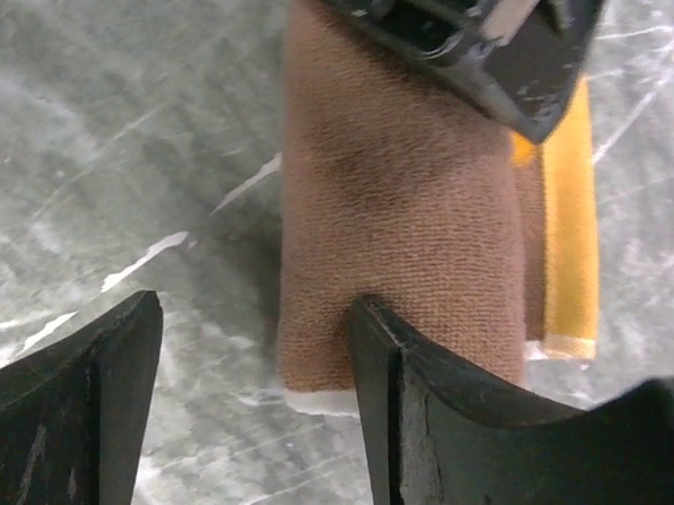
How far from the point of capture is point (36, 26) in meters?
0.153

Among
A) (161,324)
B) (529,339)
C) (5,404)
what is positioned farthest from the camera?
(529,339)

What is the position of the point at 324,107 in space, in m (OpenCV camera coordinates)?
(-0.003, -0.038, 0.148)

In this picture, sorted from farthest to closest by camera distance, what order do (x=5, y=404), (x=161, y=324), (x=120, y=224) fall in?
(x=120, y=224) → (x=161, y=324) → (x=5, y=404)

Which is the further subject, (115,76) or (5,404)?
(115,76)

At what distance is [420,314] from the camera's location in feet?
0.483

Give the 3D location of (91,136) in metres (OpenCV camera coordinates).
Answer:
(-0.073, -0.035, 0.163)

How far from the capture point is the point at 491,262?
0.152 metres

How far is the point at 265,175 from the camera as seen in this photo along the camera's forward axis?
0.186 metres

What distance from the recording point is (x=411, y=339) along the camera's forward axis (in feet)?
0.352

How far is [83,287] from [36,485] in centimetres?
10.5

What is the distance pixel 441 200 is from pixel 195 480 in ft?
0.400

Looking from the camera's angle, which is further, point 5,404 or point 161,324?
point 161,324

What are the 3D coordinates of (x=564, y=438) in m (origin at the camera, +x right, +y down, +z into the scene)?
(0.017, 0.014, 0.045)

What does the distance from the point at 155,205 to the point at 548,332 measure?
13.4 cm

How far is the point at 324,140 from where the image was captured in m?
0.148

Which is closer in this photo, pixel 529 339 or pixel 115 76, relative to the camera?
pixel 115 76

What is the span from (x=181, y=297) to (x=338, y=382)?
6.1 cm

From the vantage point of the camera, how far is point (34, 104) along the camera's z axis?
15.5cm

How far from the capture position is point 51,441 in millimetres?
75

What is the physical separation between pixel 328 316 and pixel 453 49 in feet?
0.249

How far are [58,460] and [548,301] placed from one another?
16.2cm

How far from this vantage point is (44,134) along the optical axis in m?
0.157
